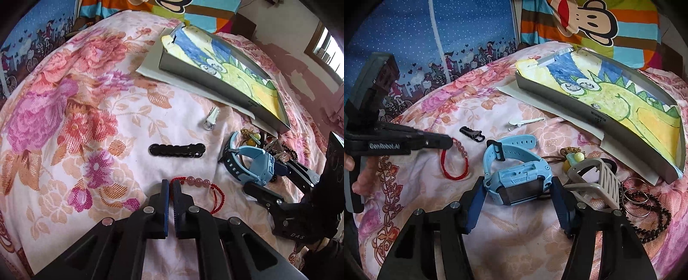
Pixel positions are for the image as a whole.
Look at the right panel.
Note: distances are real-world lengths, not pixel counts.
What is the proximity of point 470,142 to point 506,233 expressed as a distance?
124mm

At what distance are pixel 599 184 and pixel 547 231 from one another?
5.9cm

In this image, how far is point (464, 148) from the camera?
166 millimetres

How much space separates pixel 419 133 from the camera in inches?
4.13

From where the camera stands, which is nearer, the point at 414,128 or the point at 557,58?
the point at 414,128

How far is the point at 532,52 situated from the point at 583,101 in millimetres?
295

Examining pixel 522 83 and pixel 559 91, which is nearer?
pixel 559 91

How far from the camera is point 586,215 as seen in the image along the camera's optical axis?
6.3cm

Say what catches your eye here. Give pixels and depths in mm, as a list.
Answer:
- box [597, 115]: 147 mm

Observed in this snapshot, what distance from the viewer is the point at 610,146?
5.68 inches

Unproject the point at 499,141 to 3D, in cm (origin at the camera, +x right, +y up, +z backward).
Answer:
(-1.9, 0.4, -14.1)

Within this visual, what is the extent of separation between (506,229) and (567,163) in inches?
3.52

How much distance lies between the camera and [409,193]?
11.8 centimetres

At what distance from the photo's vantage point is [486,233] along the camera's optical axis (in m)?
0.098

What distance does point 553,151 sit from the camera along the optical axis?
6.08 inches

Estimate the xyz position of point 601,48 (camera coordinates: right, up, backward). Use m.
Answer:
(0.683, 0.788, -0.684)

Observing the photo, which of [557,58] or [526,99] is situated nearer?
[526,99]

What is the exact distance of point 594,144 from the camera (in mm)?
156
